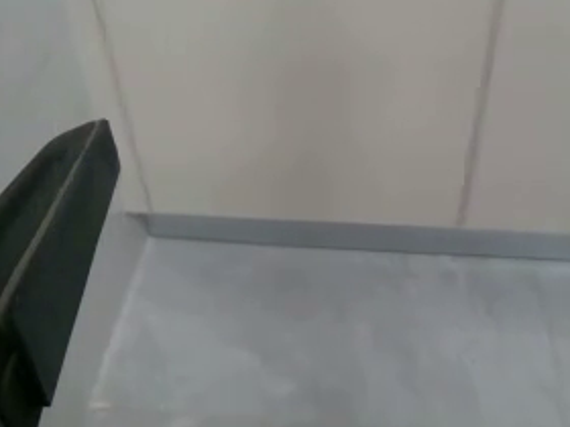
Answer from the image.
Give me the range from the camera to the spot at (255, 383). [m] About 0.821m from the camera.
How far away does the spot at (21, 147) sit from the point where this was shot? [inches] The camera is 24.3in from the spot at (21, 147).
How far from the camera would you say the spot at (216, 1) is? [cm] Somewhere near 64.5cm.
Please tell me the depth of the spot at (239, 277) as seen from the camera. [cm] Roughly 91.7cm from the viewpoint.
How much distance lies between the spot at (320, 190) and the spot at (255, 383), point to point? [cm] My estimate is 25.2cm.
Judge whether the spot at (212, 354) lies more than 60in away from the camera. No
